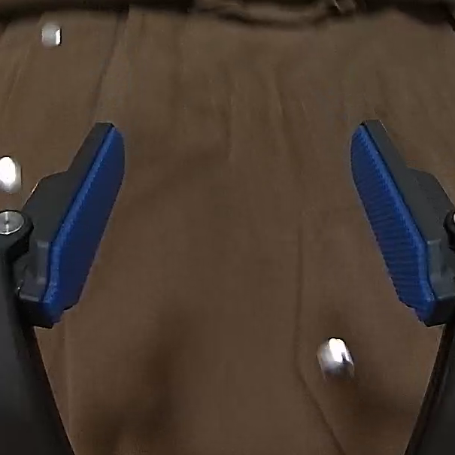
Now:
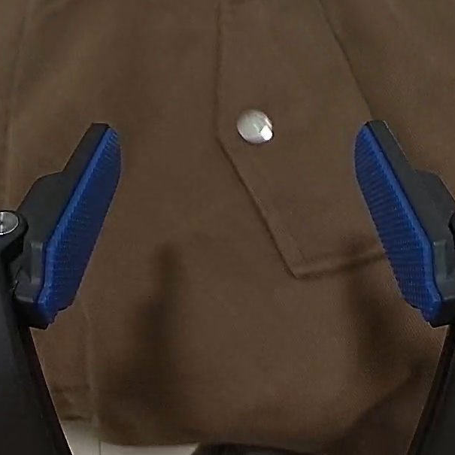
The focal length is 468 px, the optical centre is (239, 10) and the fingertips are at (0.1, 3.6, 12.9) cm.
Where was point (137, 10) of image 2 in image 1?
[209, 220]
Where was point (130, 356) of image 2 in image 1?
out of view
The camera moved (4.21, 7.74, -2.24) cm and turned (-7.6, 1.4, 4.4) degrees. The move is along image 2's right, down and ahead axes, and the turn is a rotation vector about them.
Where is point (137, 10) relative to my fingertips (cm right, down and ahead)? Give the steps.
In image 1: (209, 220)
Lens distortion: too large to triangulate
Depth ≈ 24.4 cm
Right of the camera = (x - centre x) × depth / focal length = (137 - 239) × 24.4 / 468 = -5.3 cm
Down from the camera = (y - centre y) × depth / focal length = (10 - 10) × 24.4 / 468 = 0.0 cm
Offset = (right, down, depth) - fingertips = (-5.3, 0.0, 24.4) - (0.1, 3.6, 12.9) = (-5.4, -3.6, 11.5) cm
Between the fingers? no
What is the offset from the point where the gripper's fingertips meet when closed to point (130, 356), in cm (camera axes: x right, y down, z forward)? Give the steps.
In image 1: out of view, so can't triangulate
Depth ≈ 14.4 cm
Right of the camera ≈ -4.3 cm
Down from the camera ≈ 13.7 cm
Offset = (right, down, depth) - fingertips = (-4.3, 13.7, 14.4) - (0.1, 3.6, 12.9) = (-4.4, 10.1, 1.5) cm
Between the fingers? no
